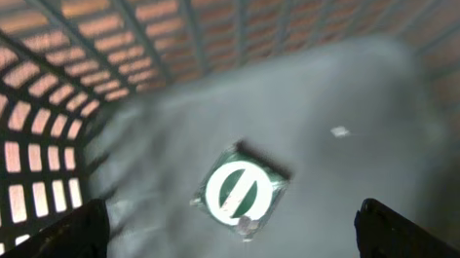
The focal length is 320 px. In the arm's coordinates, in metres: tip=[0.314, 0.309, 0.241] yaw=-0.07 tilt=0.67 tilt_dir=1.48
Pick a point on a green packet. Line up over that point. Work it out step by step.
Green packet: at (242, 188)
Where the gripper would land: (225, 190)
Gap right in the image ≈ 0.016 m
Gap up in the image ≈ 0.002 m
Image right, in the arm's axes = (cos(yaw), sin(yaw)) = (cos(-0.07), sin(-0.07)) = (0.998, -0.070)
Image up, in the arm's axes = (-sin(yaw), cos(yaw)) = (0.070, 0.998)
Move = gap right * image right + gap up * image up = 0.016 * (0.998, -0.070) + 0.002 * (0.070, 0.998) = (0.016, 0.001) m
Target = tip + move = (0.314, 0.309) + (0.016, 0.001) = (0.330, 0.310) m
Length of the move = sqrt(0.016^2 + 0.001^2) = 0.016 m
Lined up to begin with (within 0.02 m)? 0.016 < 0.02, so yes
